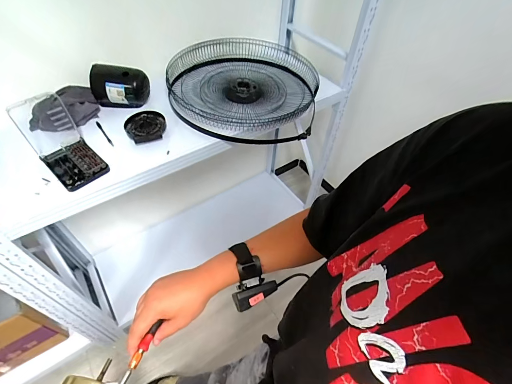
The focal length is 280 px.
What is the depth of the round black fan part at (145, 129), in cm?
81.1
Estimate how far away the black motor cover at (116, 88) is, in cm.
86.3
